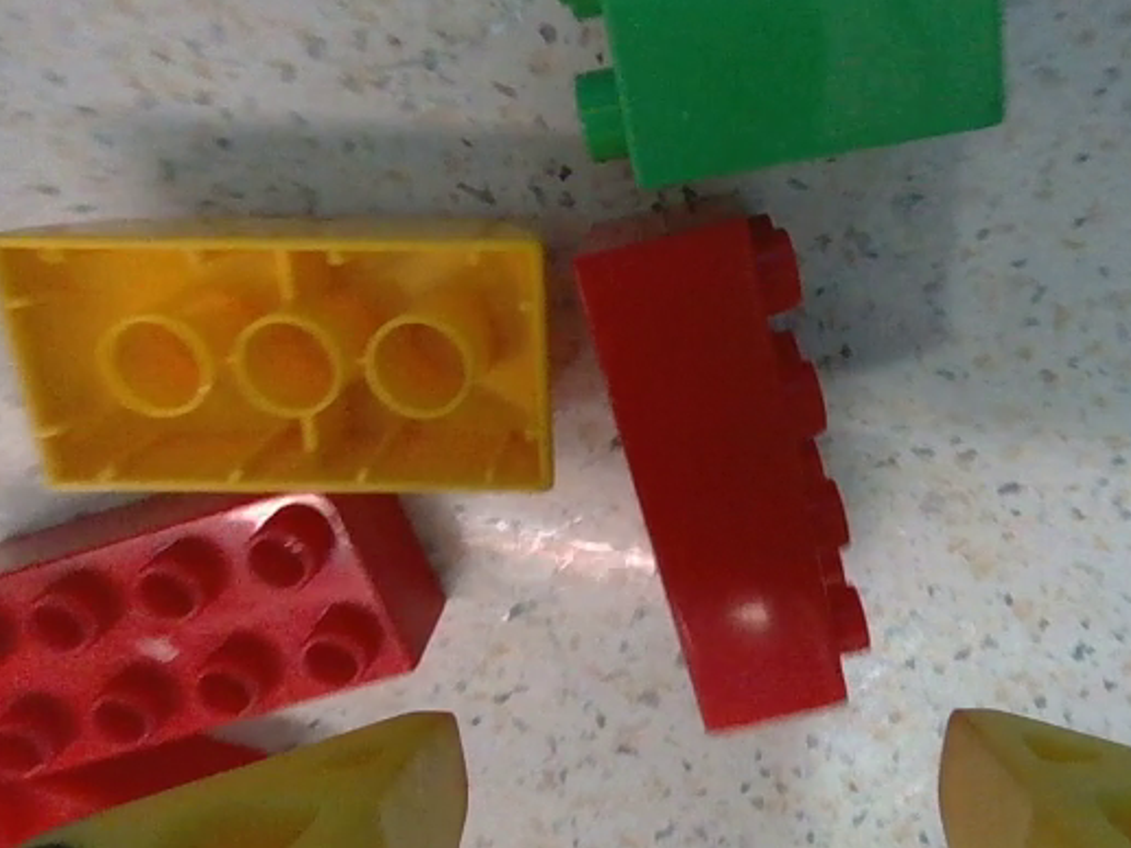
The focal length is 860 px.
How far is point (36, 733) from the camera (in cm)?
12.2
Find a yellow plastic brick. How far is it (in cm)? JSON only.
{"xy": [197, 352], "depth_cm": 10.3}
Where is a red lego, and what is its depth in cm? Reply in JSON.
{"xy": [22, 809], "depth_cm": 13.1}
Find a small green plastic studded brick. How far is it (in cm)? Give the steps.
Position in the image: (786, 33)
Edge pixels: (610, 45), (999, 32)
Apparent size = sqrt((999 - 610)^2 + (45 - 32)^2) = 389 px
Physical size: about 3.8 cm
Distance = focal length * physical size / apparent size = 860 * 3.8 / 389 = 8.4 cm
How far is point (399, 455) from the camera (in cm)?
11.1
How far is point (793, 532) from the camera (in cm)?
10.1
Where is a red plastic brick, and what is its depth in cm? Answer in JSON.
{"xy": [714, 390], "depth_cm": 9.5}
